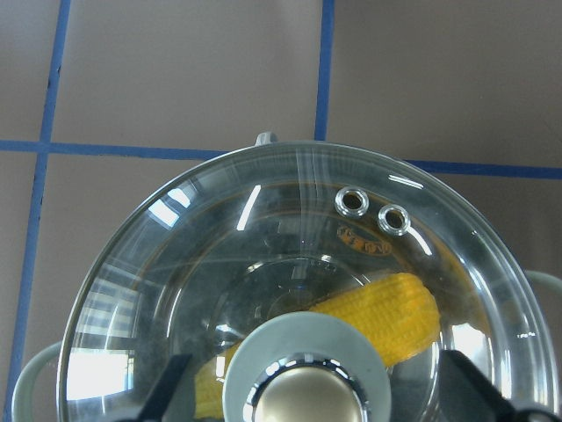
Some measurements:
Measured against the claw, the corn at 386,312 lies right.
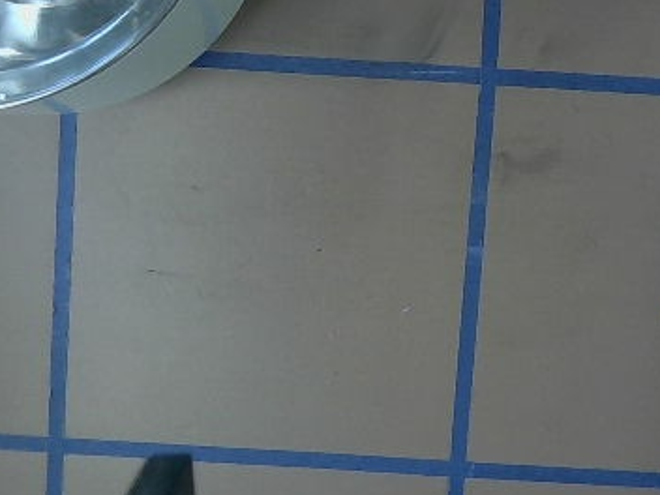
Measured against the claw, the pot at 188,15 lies left.
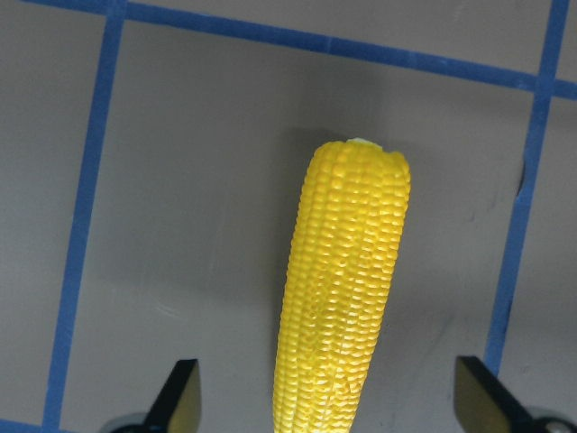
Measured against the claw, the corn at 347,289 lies right.
